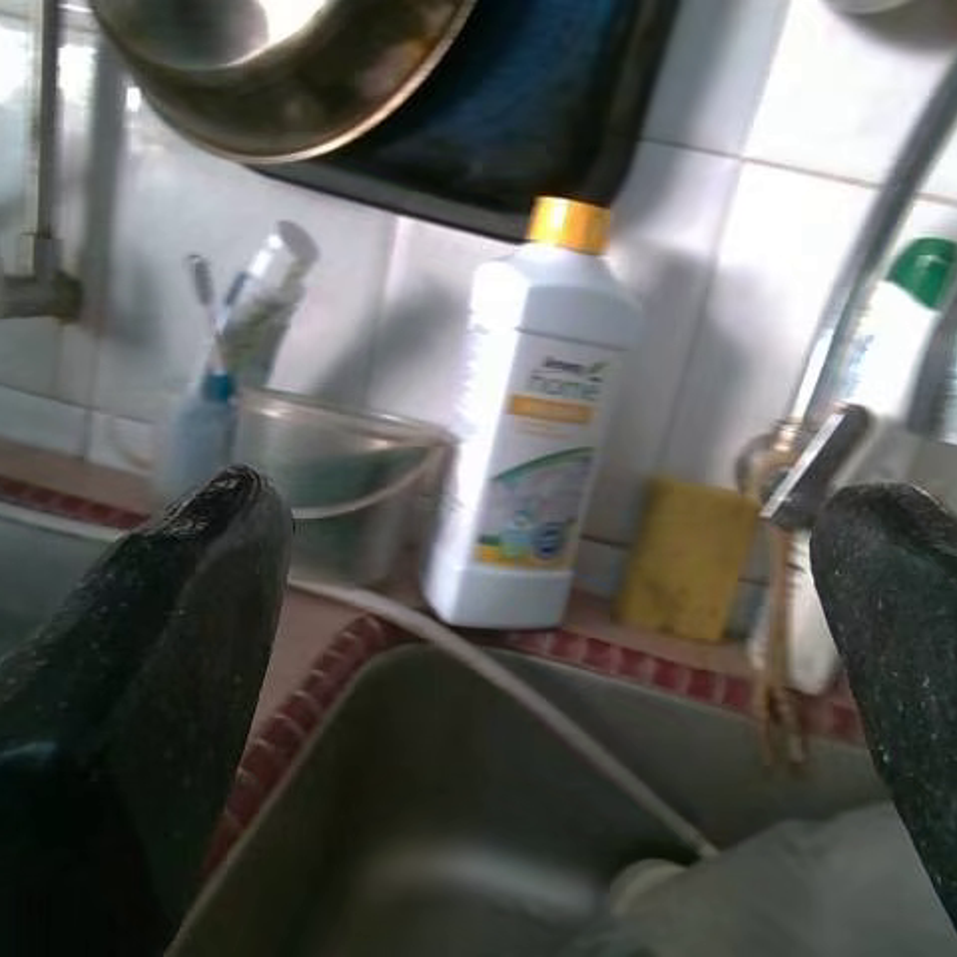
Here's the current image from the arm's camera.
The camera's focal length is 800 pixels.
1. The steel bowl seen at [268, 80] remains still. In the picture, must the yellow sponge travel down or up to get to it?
Up
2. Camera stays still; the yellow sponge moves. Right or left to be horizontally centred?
Left
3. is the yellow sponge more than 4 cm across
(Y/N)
Y
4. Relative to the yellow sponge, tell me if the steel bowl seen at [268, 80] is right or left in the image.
Left
